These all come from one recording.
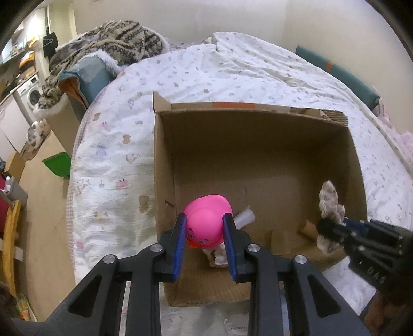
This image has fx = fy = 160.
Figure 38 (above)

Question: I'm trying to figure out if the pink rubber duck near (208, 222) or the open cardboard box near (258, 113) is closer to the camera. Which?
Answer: The pink rubber duck

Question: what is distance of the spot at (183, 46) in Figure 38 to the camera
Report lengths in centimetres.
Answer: 100.6 cm

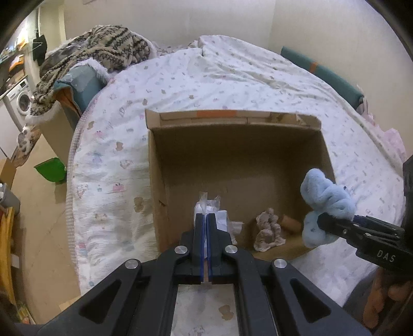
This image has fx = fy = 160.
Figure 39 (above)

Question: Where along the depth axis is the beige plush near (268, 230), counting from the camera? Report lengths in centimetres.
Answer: 22.9 cm

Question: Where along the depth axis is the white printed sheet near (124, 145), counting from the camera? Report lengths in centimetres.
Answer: 34.4 cm

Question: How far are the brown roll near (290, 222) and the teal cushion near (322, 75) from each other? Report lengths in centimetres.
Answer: 122.4 cm

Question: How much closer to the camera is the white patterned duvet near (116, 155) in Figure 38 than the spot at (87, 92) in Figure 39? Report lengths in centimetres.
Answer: 6.0 cm

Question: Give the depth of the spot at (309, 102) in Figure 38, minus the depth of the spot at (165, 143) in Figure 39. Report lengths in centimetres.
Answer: 30.2 cm

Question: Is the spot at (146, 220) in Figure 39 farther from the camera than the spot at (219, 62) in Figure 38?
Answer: No

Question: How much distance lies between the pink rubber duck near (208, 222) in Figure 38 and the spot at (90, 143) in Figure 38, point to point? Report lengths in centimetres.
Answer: 30.2 cm

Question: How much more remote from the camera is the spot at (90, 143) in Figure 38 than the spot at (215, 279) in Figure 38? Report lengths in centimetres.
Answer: 10.4 cm

